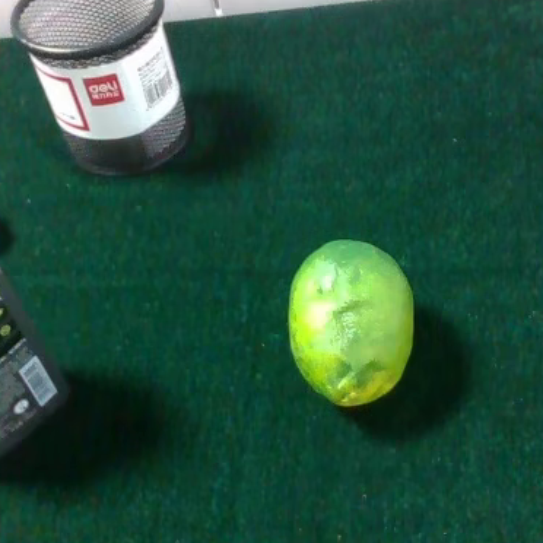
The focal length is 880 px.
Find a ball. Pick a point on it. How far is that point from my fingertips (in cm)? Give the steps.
Where the fingertips would meet: pixel (333, 507), depth ~ 12.0 cm
Ball: pixel (351, 321), depth ~ 39.3 cm
Forward = object depth - fingertip depth = 39.3 - 12.0 = 27.3 cm
Right of the fingertips ~ 1.9 cm
Down from the fingertips ~ -1.3 cm
Distance = sqrt(forward**2 + right**2 + down**2) = sqrt(27.3**2 + 1.9**2 + (-1.3)**2) = 27.4 cm
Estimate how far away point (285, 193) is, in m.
0.53
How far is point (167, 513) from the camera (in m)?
0.41
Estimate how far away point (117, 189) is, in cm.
55.3
